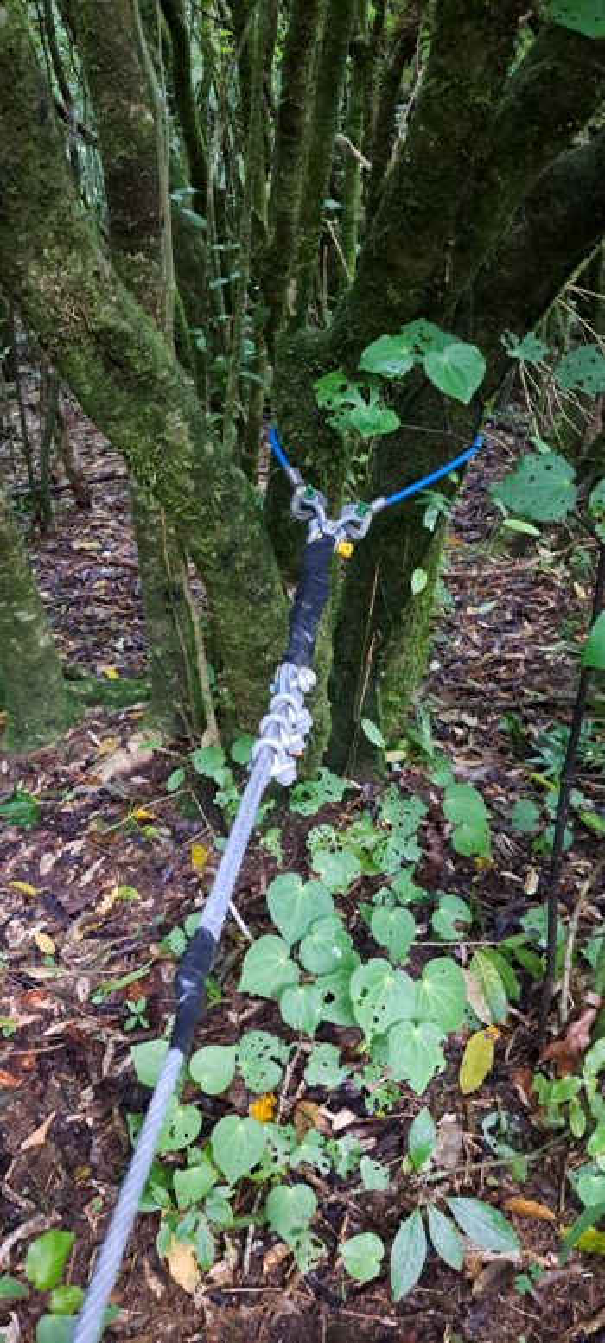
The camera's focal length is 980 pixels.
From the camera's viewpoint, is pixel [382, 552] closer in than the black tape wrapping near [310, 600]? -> No.
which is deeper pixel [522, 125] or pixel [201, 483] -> Pixel [201, 483].
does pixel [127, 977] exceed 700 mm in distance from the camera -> Yes.
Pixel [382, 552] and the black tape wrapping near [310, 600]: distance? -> 309 mm.
